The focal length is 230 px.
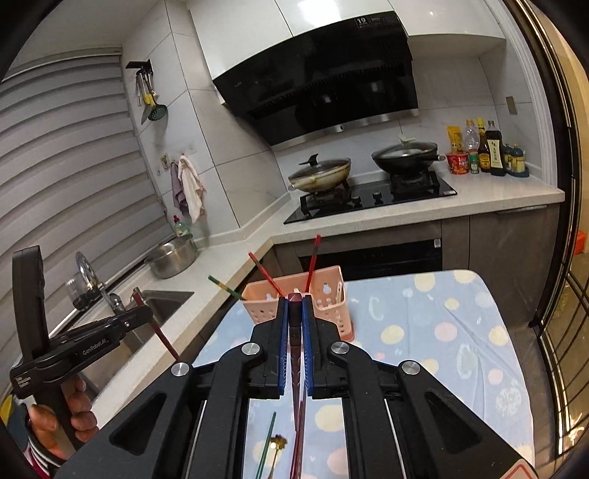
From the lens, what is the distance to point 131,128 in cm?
90.4

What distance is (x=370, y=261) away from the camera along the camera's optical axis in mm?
870

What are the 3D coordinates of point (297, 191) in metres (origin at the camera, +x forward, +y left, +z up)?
(1.443, -0.008, 0.359)

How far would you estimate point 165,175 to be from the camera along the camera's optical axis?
3.313ft

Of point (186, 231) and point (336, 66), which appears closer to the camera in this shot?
point (336, 66)

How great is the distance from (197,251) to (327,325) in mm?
1158

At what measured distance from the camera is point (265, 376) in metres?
0.070

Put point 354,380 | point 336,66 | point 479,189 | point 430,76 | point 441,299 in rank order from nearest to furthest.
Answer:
point 354,380 < point 441,299 < point 479,189 < point 336,66 < point 430,76

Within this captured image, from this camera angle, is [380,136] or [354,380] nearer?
[354,380]

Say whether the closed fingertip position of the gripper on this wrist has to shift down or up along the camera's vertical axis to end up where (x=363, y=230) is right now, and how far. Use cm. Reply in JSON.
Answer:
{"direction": "up", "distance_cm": 9.8}

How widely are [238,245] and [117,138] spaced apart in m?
0.920

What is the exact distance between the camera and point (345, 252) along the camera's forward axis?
2.900 feet

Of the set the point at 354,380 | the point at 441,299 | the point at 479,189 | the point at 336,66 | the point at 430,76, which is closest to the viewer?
the point at 354,380

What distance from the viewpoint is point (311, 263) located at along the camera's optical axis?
409mm

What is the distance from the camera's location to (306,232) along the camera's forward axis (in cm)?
88.6

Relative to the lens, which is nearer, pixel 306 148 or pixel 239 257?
pixel 239 257

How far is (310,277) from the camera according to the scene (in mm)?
413

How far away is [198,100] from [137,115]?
45.9 centimetres

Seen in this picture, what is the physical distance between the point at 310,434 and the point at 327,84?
1209 mm

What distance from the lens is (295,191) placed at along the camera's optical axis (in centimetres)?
145.3

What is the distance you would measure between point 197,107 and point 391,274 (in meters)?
1.091

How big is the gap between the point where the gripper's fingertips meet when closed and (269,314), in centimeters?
28.4

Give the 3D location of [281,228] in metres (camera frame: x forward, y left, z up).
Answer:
(0.984, 0.063, 0.084)

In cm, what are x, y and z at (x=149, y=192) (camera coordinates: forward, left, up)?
(104.0, 80.4, 30.2)

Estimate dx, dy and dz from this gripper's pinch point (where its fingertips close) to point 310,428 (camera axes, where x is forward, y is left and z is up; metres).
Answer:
(0.142, -0.022, -0.243)

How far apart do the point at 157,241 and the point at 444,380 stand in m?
1.295

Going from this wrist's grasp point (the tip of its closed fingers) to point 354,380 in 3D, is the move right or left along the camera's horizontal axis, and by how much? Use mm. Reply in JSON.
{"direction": "right", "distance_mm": 17}
